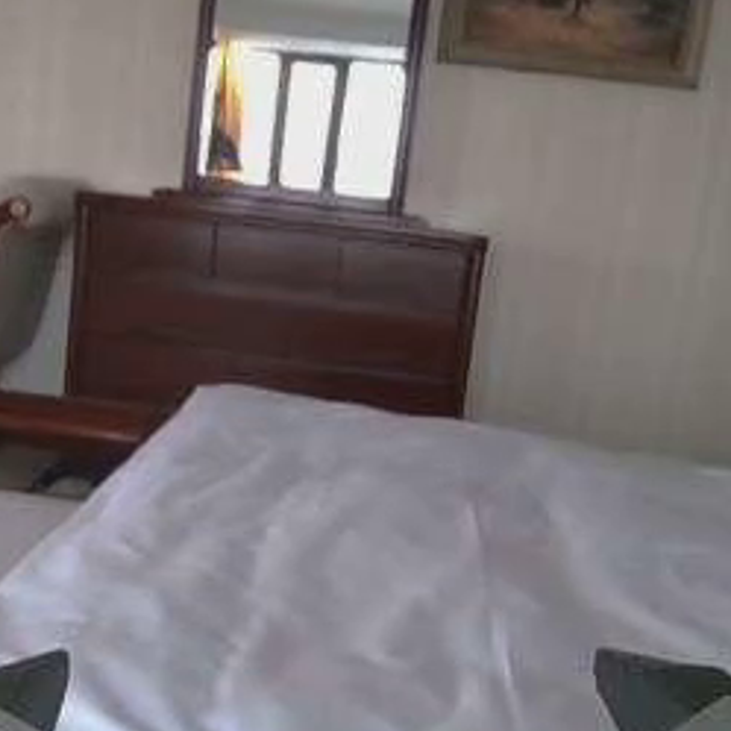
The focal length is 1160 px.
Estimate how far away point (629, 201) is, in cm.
361.8
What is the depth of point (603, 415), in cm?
374.1
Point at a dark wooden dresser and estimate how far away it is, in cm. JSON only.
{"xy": [315, 303], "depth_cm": 328.0}
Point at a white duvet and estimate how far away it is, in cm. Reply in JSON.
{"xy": [309, 585], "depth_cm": 102.2}
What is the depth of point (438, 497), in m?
1.310
